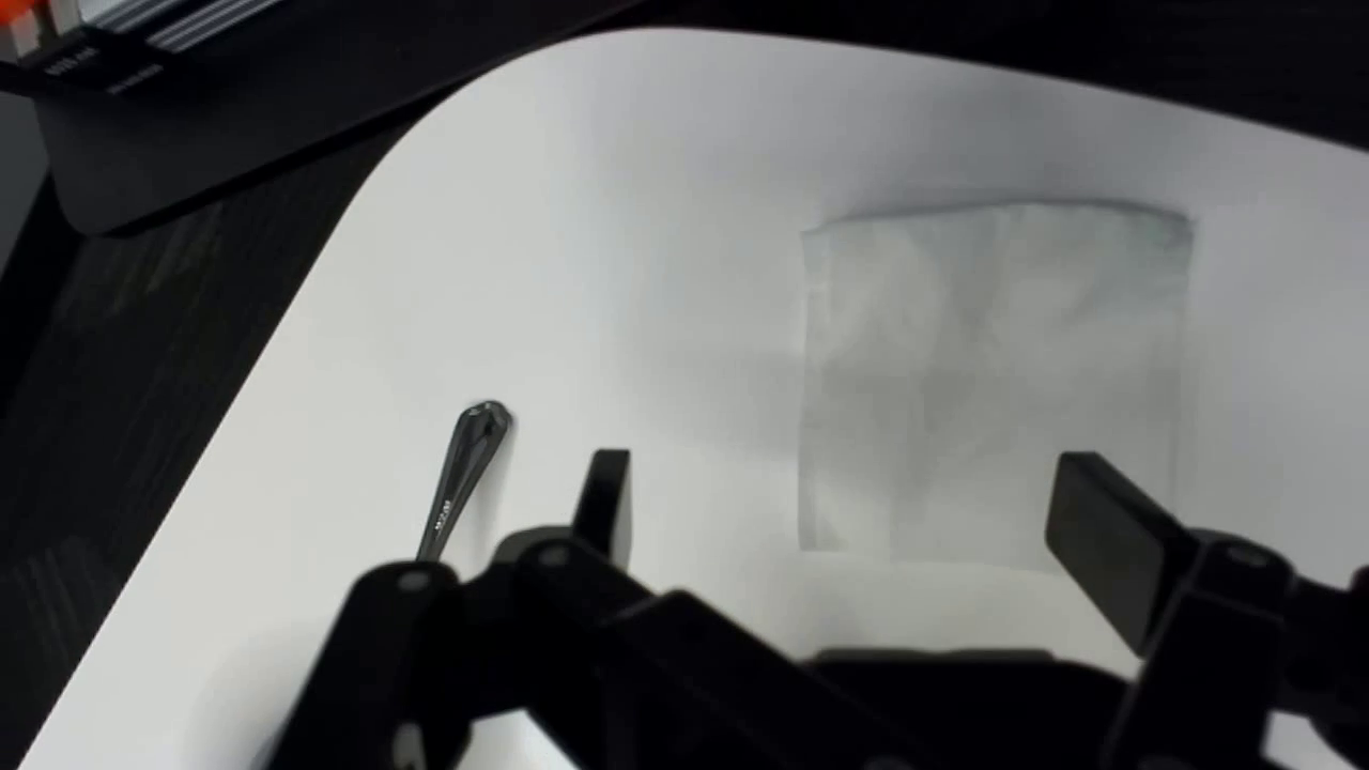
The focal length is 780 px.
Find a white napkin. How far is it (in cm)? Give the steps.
Position in the image: (996, 311)
Opposite edges: (991, 564), (998, 206)
Apparent span = √((998 - 991)² + (564 - 206)²) = 358 px
True span ≈ 11.0 cm
Depth = focal length · true span / apparent span = 780 · 11.0 / 358 = 24.0 cm
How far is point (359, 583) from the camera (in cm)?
10.8
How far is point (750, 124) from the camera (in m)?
0.256
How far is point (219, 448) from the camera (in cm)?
34.9
